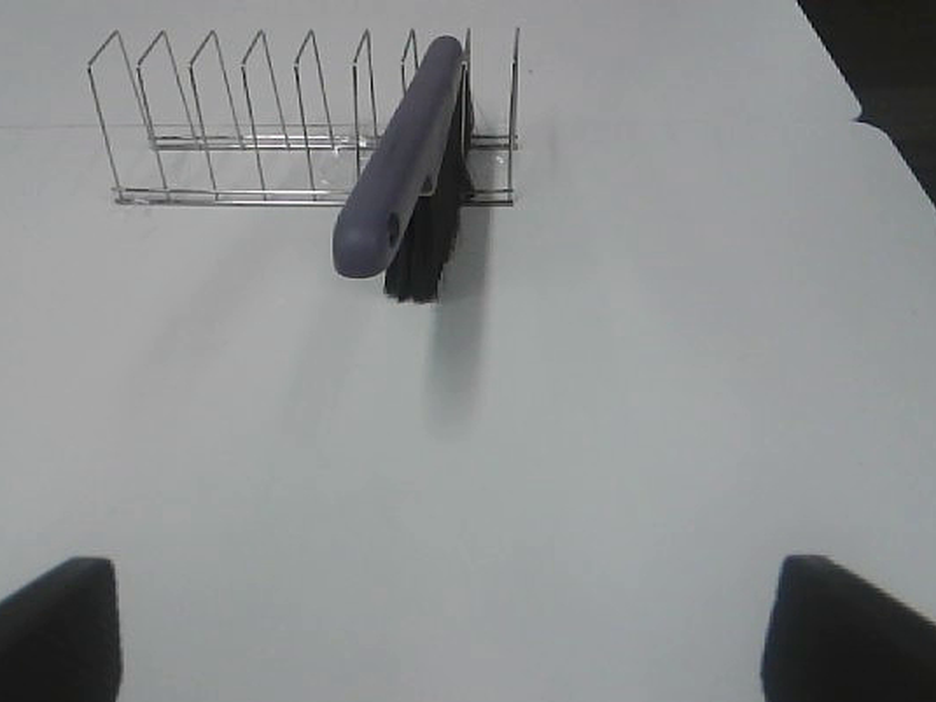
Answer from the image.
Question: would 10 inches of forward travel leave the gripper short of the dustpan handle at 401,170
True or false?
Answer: true

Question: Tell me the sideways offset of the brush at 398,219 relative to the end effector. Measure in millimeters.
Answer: Estimate: 15 millimeters left.

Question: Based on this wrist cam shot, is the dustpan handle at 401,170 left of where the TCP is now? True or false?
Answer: true

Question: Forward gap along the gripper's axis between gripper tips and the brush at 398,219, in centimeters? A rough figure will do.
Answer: I'd say 32 centimeters.

